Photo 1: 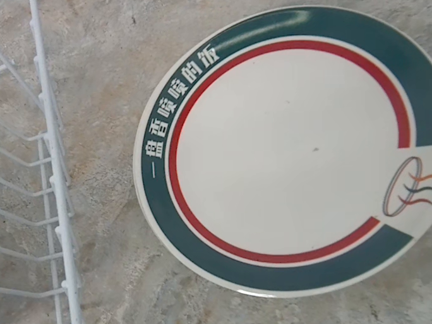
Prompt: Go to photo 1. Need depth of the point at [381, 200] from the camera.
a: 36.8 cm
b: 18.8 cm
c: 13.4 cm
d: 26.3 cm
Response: d

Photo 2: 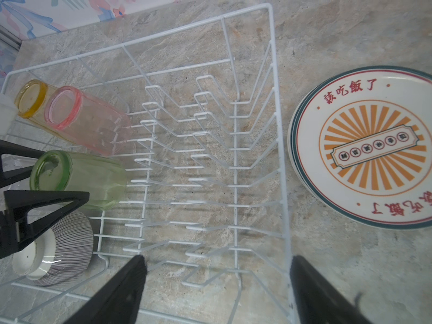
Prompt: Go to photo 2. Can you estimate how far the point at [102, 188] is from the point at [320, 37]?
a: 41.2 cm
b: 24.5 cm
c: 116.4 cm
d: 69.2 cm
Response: a

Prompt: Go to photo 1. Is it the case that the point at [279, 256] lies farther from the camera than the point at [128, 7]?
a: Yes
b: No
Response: b

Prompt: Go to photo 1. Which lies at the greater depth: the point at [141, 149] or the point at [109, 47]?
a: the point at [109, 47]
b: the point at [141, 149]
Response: a

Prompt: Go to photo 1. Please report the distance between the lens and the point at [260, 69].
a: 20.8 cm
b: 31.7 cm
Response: b

